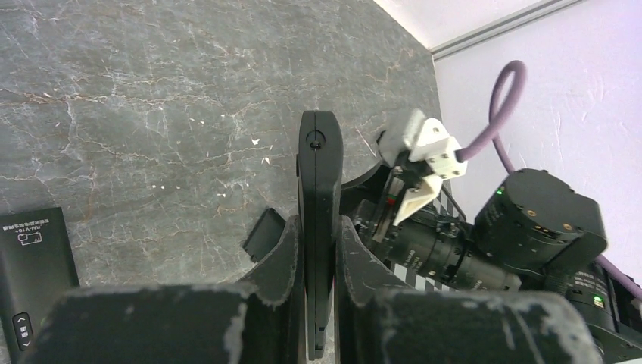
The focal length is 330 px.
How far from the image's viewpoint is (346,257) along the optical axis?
0.317 feet

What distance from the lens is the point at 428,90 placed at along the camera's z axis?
0.810 metres

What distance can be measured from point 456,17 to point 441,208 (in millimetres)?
461

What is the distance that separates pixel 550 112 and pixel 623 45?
17.0 cm

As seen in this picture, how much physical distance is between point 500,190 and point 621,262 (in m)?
0.627

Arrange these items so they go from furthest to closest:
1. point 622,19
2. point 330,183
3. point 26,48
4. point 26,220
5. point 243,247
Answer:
1. point 622,19
2. point 243,247
3. point 26,48
4. point 26,220
5. point 330,183

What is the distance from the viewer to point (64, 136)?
0.237m

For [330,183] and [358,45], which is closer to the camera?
[330,183]

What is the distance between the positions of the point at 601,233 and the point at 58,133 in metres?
0.373

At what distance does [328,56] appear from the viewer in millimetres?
507

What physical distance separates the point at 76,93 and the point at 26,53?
3.6 cm

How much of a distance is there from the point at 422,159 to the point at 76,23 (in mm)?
283

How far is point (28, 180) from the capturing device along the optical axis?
21.8 cm

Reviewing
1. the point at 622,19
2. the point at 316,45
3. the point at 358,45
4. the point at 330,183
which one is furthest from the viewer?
the point at 622,19

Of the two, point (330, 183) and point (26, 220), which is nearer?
point (330, 183)

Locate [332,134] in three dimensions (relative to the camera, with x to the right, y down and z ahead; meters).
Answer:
(0.002, -0.015, 0.103)

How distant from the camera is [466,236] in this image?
0.870 feet

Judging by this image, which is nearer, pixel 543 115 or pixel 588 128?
pixel 588 128

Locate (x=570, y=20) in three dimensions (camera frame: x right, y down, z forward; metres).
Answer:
(0.541, -0.360, 0.717)

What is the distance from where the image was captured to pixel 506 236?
223 mm

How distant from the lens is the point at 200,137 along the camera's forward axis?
0.319 meters

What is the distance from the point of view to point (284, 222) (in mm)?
378

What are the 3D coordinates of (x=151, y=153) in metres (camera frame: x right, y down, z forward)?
(-0.151, -0.025, 0.281)
